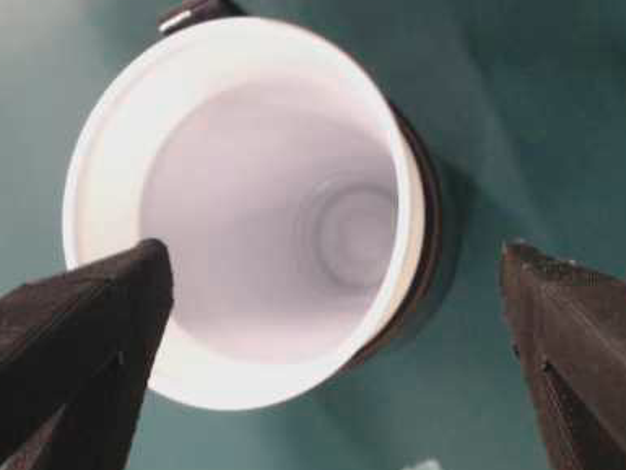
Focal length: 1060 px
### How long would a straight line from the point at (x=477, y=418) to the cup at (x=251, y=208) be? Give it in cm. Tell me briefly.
Close to 8.5 centimetres.

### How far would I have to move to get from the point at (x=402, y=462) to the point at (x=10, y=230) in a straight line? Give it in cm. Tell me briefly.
Estimated: 13.6 centimetres.

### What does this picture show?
A cup with a white inside stands on a dark green surface, seen from above between two dark gripper fingers.

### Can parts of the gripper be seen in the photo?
Yes, on both sides.

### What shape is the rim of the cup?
Round.

